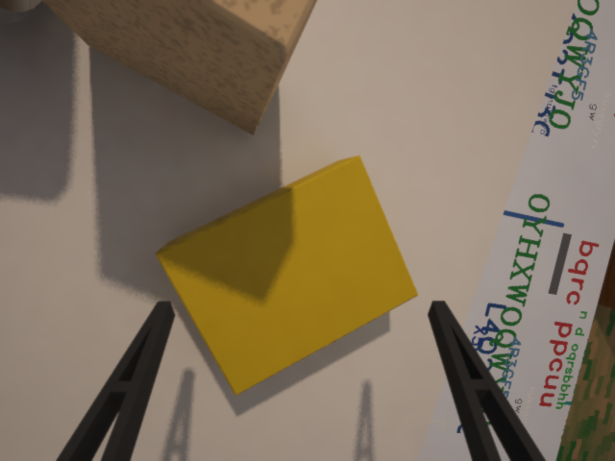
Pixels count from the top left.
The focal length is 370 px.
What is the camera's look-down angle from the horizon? 77 degrees
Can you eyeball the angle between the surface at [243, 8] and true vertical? 90 degrees
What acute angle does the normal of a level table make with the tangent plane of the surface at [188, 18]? 0 degrees
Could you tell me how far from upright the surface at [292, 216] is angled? 90 degrees
